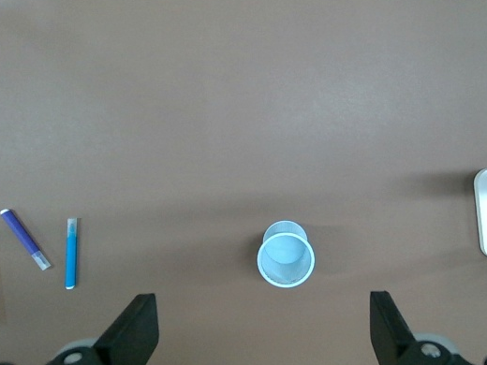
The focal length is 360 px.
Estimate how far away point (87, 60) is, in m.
0.652
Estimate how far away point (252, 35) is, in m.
0.647
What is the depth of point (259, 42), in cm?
64.7
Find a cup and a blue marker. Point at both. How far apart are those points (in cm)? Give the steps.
Cup: pixel (287, 255), depth: about 65.3 cm
Blue marker: pixel (72, 222), depth: about 66.8 cm
Gap in the image plane: about 40.2 cm
Depth gap = 66.8 - 65.3 = 1.5 cm
Distance = sqrt(gap in the image plane^2 + depth gap^2) = sqrt(40.2^2 + 1.5^2) = 40.2 cm
